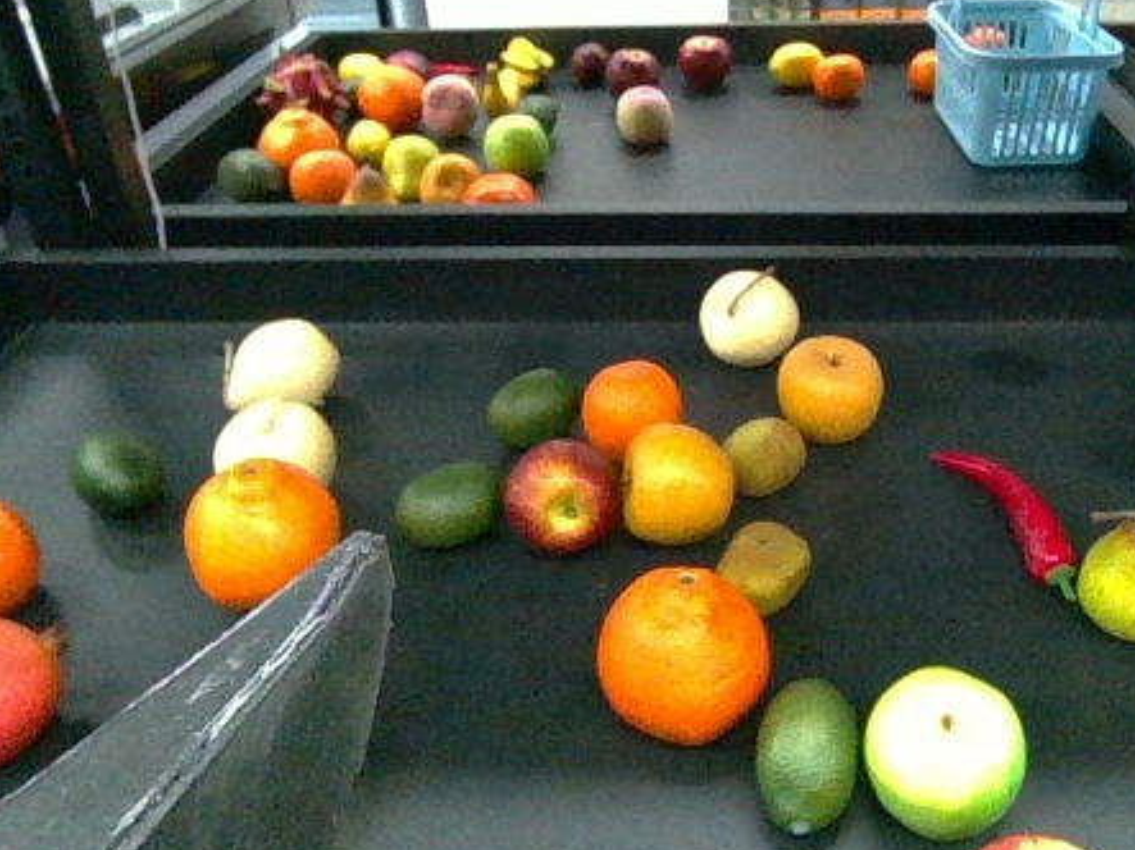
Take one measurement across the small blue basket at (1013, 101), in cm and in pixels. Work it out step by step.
Physical size: about 25.2 cm
Opposite edges: (939, 63), (1120, 51)
Size in pixels = sqrt((1120 - 939)^2 + (63 - 51)^2) = 181 px
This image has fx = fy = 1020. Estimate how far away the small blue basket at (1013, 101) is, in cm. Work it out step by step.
Depth = focal length * physical size / size in pixels = 1020 * 25.2 / 181 = 142.0 cm
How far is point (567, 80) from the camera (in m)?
1.73
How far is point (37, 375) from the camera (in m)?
0.95
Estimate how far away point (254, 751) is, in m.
0.08
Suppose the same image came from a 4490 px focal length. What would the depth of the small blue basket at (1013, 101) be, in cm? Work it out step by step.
Depth = focal length * physical size / size in pixels = 4490 * 25.2 / 181 = 625.1 cm
